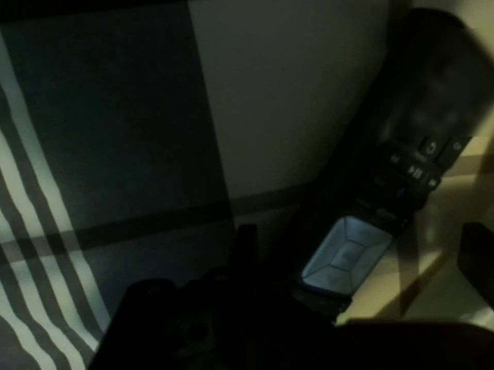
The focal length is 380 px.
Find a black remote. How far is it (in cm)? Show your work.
Position in the image: (440, 84)
Opposite edges: (291, 284), (470, 32)
Span in pixels = √((470 − 291)² + (284 − 32)²) = 309 px
True span ≈ 11.0 cm
Distance from the camera = focal length × true span ÷ span in pixels = 380 × 11.0 ÷ 309 = 13.5 cm
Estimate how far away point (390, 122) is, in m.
0.13
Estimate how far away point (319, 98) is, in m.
0.15
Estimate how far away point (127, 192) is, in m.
0.15
